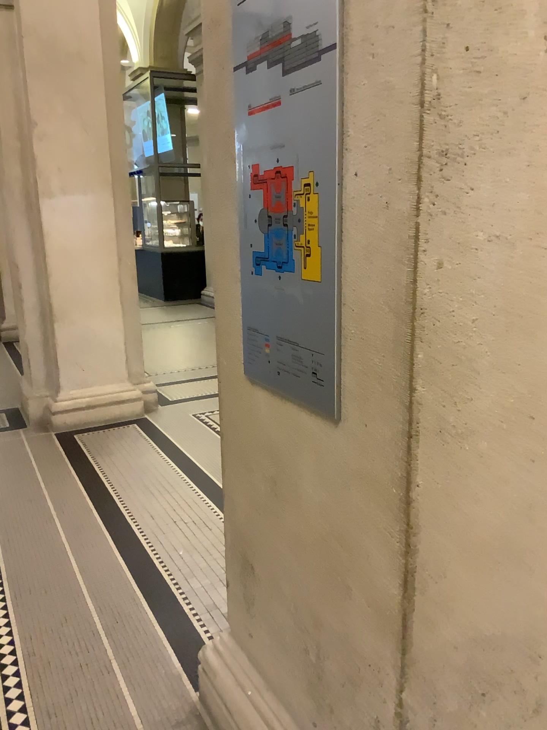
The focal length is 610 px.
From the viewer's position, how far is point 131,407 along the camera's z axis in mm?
4934

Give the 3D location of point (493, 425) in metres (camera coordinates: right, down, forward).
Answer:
(0.41, 0.13, 1.13)

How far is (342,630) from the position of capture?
132 cm

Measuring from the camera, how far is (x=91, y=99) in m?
4.39

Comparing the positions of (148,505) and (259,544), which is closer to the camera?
(259,544)

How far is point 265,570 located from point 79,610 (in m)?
1.26

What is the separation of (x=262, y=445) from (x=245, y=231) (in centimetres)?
54

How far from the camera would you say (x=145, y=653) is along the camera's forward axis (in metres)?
2.26

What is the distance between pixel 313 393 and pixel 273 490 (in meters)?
0.37

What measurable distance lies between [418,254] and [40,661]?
2.09 metres

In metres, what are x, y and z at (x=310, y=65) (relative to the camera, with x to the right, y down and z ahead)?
(0.07, -0.54, 1.13)

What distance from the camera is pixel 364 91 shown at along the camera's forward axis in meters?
1.01

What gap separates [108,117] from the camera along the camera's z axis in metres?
4.50

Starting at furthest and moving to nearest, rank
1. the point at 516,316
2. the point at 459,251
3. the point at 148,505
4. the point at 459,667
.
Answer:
the point at 148,505 > the point at 459,667 > the point at 516,316 > the point at 459,251

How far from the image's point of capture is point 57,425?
184 inches

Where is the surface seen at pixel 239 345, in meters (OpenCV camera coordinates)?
(-0.09, -0.03, 1.59)

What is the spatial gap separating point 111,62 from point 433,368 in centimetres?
429

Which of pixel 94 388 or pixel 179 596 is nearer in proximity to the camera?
pixel 179 596

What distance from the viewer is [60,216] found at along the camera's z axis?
445 centimetres

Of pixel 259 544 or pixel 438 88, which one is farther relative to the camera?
pixel 259 544

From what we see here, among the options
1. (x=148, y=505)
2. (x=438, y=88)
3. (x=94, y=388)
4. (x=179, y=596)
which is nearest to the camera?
(x=438, y=88)

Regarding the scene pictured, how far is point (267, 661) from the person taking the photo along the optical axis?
5.59 ft

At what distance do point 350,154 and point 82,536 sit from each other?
8.71ft
